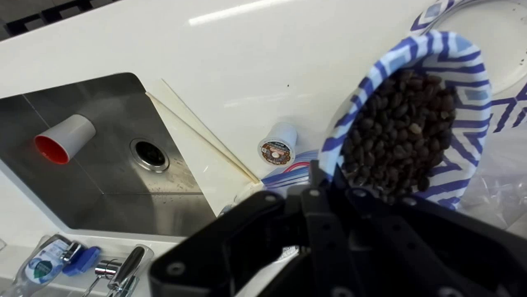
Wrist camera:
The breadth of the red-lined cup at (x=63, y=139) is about 8.6 cm.
